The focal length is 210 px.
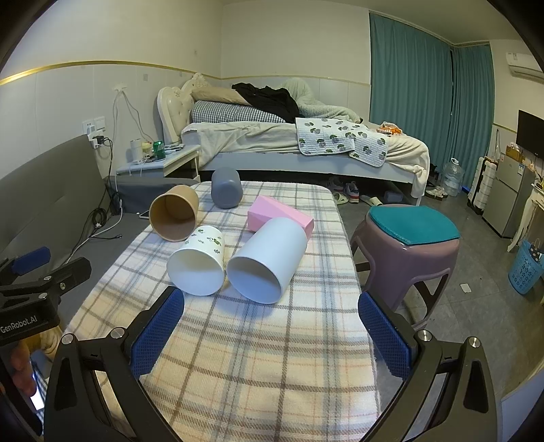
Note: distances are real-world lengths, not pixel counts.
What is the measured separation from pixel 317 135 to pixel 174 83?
4.428ft

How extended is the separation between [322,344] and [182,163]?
1.288 m

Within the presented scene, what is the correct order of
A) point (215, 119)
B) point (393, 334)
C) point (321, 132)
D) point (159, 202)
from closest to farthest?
point (393, 334) → point (159, 202) → point (321, 132) → point (215, 119)

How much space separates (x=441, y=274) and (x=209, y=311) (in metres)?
0.563

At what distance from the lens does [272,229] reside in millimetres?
258

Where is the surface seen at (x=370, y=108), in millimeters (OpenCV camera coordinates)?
(1397, -1684, 2368)

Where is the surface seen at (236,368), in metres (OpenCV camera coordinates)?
(-0.035, 0.137, 0.170)

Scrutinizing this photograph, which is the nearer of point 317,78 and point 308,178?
point 308,178

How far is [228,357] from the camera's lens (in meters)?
0.181

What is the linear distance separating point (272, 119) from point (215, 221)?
131.1 cm

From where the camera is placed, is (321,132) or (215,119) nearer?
(321,132)

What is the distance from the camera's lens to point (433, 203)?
170.0 centimetres

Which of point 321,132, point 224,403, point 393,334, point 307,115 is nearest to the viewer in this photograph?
point 393,334

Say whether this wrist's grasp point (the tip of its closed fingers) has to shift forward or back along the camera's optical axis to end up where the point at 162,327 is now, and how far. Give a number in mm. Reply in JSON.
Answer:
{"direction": "back", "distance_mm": 49}

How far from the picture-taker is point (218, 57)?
210.6 centimetres

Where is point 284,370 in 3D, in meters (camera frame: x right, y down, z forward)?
(0.012, 0.138, 0.170)

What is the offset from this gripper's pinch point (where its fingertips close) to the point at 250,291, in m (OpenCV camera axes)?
(-0.027, 0.042, 0.121)

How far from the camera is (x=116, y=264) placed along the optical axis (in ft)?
0.932

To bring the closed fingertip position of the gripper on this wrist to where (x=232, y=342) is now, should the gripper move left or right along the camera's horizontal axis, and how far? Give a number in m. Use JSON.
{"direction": "left", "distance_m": 0.043}

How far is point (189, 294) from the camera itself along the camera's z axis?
0.250 meters

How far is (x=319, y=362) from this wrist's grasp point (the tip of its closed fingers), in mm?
117

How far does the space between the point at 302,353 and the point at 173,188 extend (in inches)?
13.29

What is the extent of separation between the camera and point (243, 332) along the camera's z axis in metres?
0.209

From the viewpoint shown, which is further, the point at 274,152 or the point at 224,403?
the point at 274,152

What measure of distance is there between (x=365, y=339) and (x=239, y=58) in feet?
10.325

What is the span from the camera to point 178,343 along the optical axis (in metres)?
0.189

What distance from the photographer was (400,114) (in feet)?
7.630
